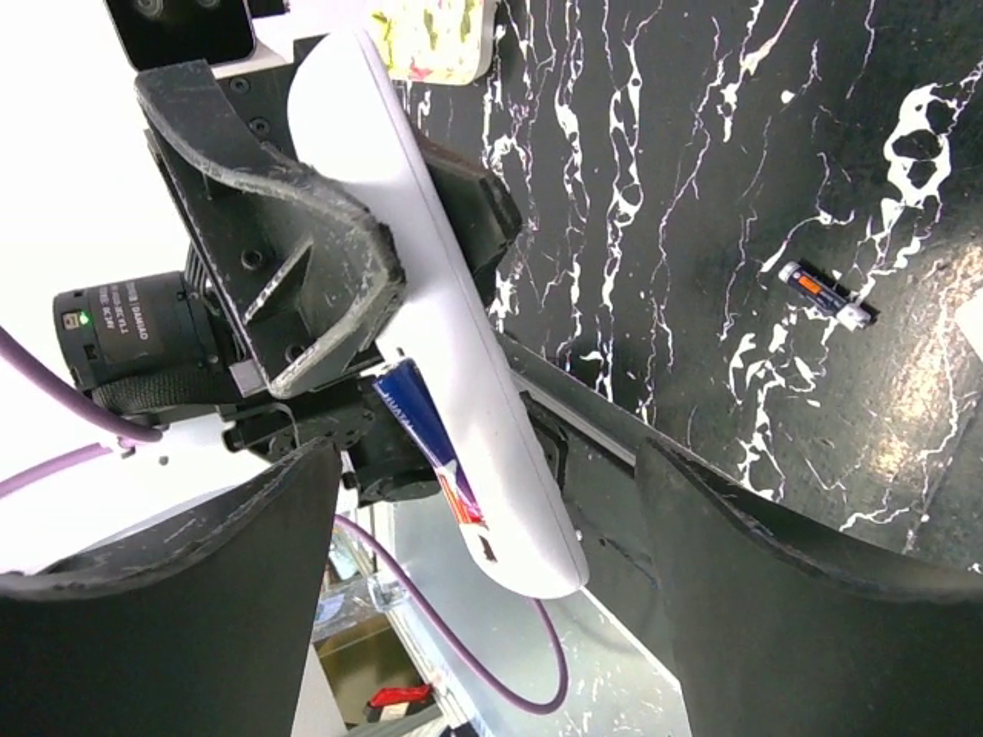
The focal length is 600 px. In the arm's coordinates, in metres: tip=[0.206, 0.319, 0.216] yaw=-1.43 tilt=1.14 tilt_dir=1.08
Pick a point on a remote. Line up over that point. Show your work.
Remote: pixel (438, 307)
Spot straight below the gripper: (490, 453)
Gap right in the picture ≈ 0.001 m
Gap up in the picture ≈ 0.038 m
Picture right, in the arm's axes = (cos(yaw), sin(yaw)) = (cos(-1.43), sin(-1.43)) = (0.140, -0.990)
Picture up, in the arm's axes = (-sin(yaw), cos(yaw)) = (0.990, 0.140)
Move = gap right × picture right + gap up × picture up = 0.001 × (0.140, -0.990) + 0.038 × (0.990, 0.140) = (0.038, 0.004) m
Target = tip + move = (0.206, 0.319) + (0.038, 0.004) = (0.244, 0.323) m
Length of the move = √(0.038² + 0.004²) = 0.038 m
Already lined up (within 0.02 m)? 0.038 ≥ 0.02, so no
